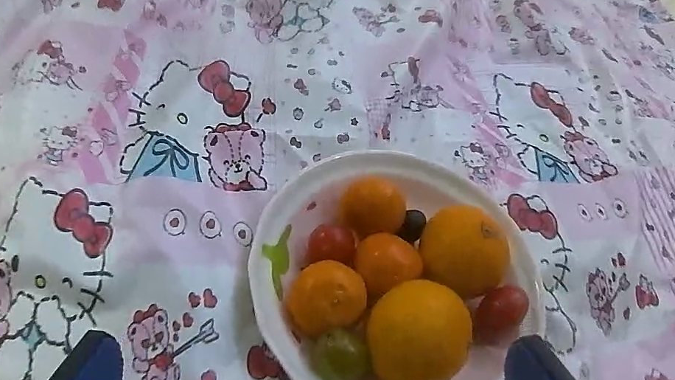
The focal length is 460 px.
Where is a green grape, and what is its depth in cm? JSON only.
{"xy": [340, 358], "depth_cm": 22.9}
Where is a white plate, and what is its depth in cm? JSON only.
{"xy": [303, 204], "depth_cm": 30.0}
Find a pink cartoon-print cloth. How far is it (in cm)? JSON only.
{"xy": [197, 28], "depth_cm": 39.6}
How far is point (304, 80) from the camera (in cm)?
35.8
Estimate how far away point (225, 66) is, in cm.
36.0
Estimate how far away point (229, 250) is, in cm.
26.9
